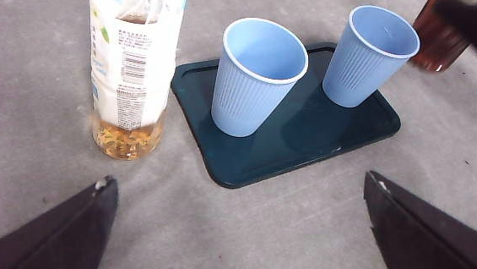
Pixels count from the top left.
### Turn the photo upside down with a half-turn. Is the dark tea bottle near (463, 13) then to the right or left of the blue cup near (364, 58)?
Left

### Taking the top-left corner as the origin, which would have the maximum y pixel coordinate, the blue cup near (364, 58) or the dark tea bottle near (463, 13)?
The blue cup

### If the image is cropped to the columns between its right edge and the blue cup near (364, 58)'s center, is the dark tea bottle near (463, 13)'s center inside the crop?
Yes

